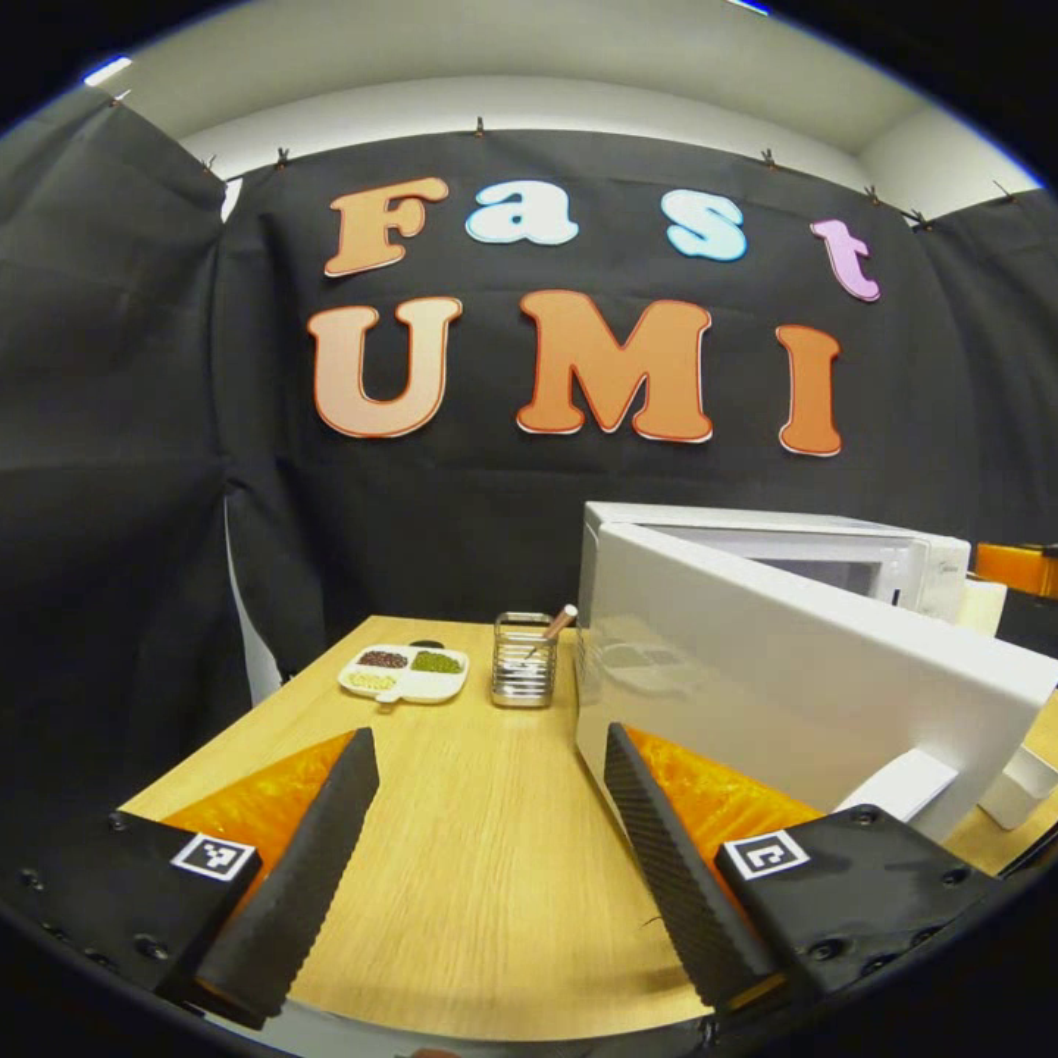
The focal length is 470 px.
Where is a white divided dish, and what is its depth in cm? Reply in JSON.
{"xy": [390, 685], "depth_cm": 53.4}
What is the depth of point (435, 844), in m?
0.278
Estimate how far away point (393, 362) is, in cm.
82.6
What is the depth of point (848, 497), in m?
0.754
